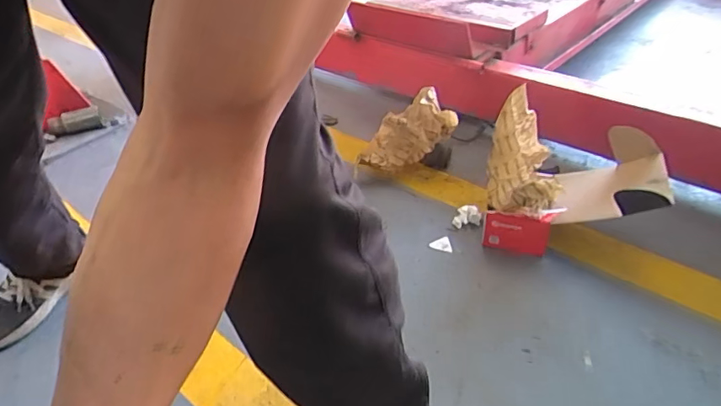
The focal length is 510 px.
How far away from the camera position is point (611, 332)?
84.6 cm

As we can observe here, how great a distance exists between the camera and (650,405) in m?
0.709

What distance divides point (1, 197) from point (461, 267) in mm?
750

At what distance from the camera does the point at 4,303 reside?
918 mm

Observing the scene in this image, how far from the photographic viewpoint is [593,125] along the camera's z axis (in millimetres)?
1176

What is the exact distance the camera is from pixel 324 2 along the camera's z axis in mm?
252

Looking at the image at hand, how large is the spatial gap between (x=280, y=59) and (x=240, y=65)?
0.022 meters

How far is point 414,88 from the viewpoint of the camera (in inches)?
57.10

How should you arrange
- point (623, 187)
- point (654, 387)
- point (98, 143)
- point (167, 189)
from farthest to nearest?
point (98, 143) → point (623, 187) → point (654, 387) → point (167, 189)

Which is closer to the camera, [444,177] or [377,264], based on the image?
[377,264]

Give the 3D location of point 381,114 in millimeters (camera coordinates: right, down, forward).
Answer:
(59, -255, 1461)

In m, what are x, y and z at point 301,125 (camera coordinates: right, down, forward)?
(-0.041, -0.054, 0.354)

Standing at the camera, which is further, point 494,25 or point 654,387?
point 494,25

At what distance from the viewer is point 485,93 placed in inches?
53.95

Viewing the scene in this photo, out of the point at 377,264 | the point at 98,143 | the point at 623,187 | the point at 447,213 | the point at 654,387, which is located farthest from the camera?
the point at 98,143

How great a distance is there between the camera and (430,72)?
1440 millimetres

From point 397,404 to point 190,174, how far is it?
1.162ft

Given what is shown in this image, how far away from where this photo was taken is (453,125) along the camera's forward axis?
1.138m

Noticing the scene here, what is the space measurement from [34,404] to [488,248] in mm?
817

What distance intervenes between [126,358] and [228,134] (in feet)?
0.473

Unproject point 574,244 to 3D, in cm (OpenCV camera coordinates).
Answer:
(44.9, 8.8, 107.0)

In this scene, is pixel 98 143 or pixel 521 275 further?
pixel 98 143

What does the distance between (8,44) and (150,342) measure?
37.2cm
